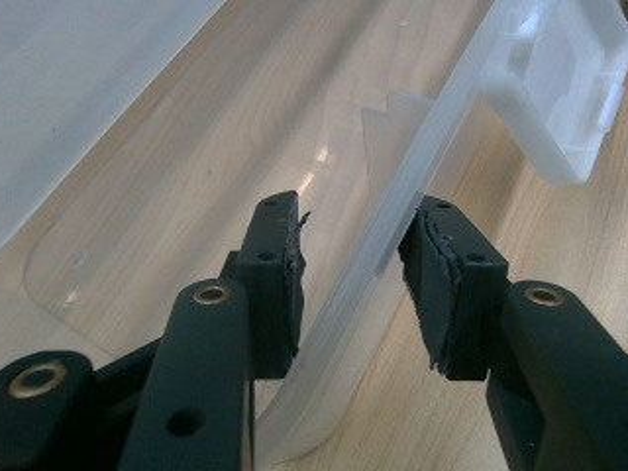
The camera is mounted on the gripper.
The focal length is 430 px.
Operator: pixel (207, 65) or pixel (132, 273) nearer to camera
Options: pixel (207, 65) | pixel (132, 273)
Robot: pixel (132, 273)
Operator: Need depth of pixel (617, 120) from the camera.
Options: 0.390 m | 0.766 m | 1.504 m | 0.199 m
Robot: 0.199 m
Operator: Tell me the distance from the viewpoint to pixel (12, 452).
Options: 0.049 m | 0.027 m
Robot: 0.049 m
